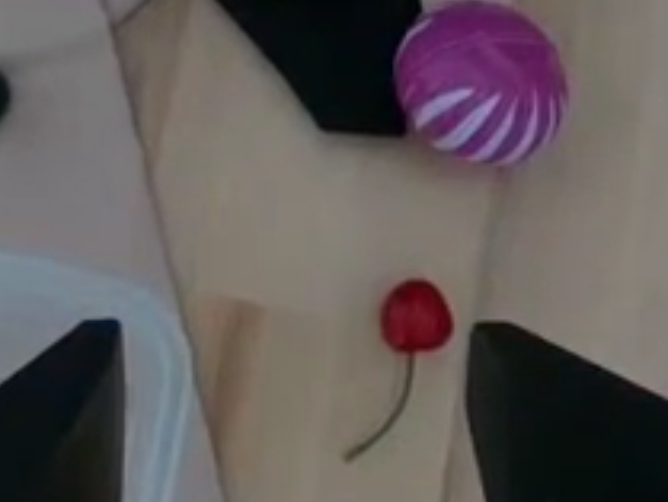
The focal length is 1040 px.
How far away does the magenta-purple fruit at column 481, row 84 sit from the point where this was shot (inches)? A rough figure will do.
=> 12 inches.
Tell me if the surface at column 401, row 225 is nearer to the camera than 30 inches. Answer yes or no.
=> Yes.
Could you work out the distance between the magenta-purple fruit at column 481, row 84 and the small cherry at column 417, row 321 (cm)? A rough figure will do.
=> 8 centimeters.
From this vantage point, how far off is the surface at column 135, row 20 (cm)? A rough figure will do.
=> 35 centimeters.
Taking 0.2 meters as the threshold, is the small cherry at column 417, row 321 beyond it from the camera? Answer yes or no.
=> Yes.
